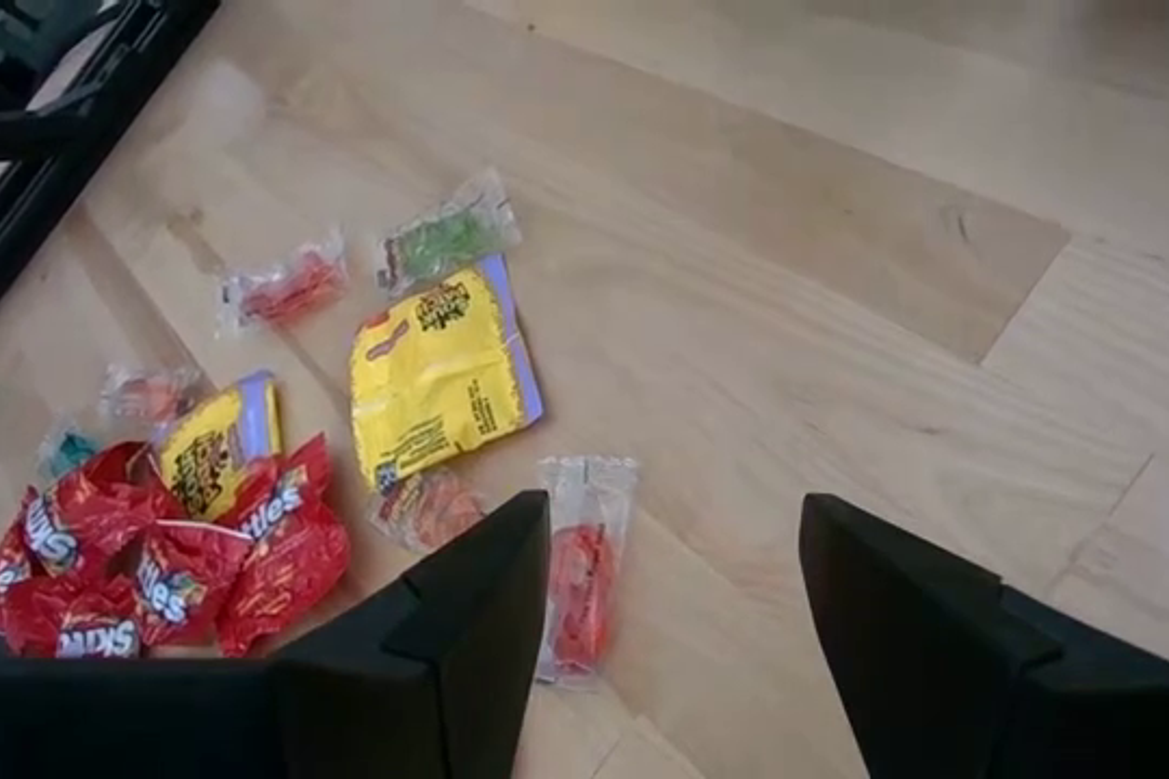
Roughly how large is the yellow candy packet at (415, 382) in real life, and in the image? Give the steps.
Real span ≈ 7.6 cm
Edges: (353, 411), (520, 335)
Apparent span = √((520 − 353)² + (411 − 335)²) = 183 px
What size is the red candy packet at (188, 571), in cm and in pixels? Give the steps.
Real span ≈ 4.8 cm
Edges: (168, 640), (202, 524)
Apparent span = √((202 − 168)² + (640 − 524)²) = 121 px
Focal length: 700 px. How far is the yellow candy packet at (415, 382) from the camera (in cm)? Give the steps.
Depth = focal length × real span ÷ apparent span = 700 × 7.6 ÷ 183 = 29.1 cm
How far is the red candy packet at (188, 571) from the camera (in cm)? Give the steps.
Depth = focal length × real span ÷ apparent span = 700 × 4.8 ÷ 121 = 27.8 cm
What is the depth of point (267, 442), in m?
0.310
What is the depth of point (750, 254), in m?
0.244
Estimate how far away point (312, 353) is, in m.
0.328
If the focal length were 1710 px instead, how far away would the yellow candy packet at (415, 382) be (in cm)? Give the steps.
Depth = focal length × real span ÷ apparent span = 1710 × 7.6 ÷ 183 = 71.0 cm
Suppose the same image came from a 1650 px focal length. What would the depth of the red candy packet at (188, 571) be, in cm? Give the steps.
Depth = focal length × real span ÷ apparent span = 1650 × 4.8 ÷ 121 = 65.5 cm
